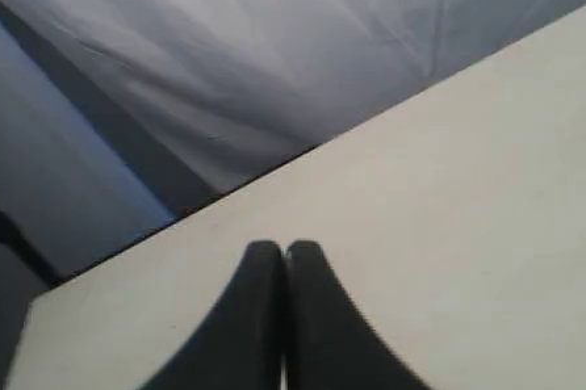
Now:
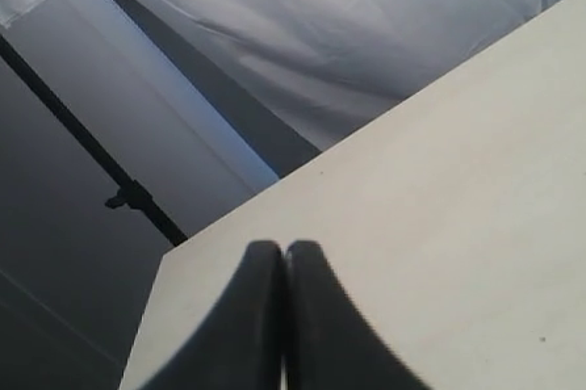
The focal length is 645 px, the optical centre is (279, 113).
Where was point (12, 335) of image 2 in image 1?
out of view
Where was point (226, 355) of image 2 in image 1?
on the gripper
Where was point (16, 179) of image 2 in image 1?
out of view
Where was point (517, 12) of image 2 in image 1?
[408, 72]
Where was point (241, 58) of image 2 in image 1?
[127, 84]
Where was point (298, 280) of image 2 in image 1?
on the gripper
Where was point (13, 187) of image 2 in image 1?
out of view
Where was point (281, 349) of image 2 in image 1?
on the gripper
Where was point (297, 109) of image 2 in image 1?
[183, 139]
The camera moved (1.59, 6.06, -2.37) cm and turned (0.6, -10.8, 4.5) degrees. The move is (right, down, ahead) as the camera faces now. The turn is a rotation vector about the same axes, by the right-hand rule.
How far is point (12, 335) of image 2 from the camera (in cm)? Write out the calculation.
Same point in image 1: out of view, so can't triangulate
Depth by eye ≈ 134.9 cm
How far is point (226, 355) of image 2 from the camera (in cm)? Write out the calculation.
Same point in image 1: it moves with the camera, so can't triangulate
Depth by eye ≈ 7.8 cm
